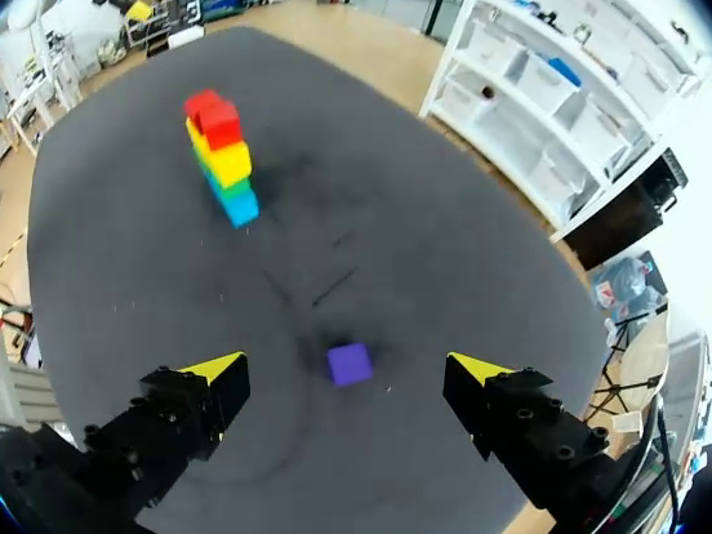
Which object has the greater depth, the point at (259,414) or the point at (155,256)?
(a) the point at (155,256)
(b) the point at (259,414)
(a) the point at (155,256)

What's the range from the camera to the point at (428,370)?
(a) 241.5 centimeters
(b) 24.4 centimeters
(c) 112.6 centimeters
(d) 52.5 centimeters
(b) 24.4 centimeters

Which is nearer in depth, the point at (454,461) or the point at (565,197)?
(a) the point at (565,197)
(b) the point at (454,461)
(b) the point at (454,461)

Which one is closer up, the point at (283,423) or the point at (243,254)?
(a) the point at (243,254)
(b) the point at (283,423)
(b) the point at (283,423)

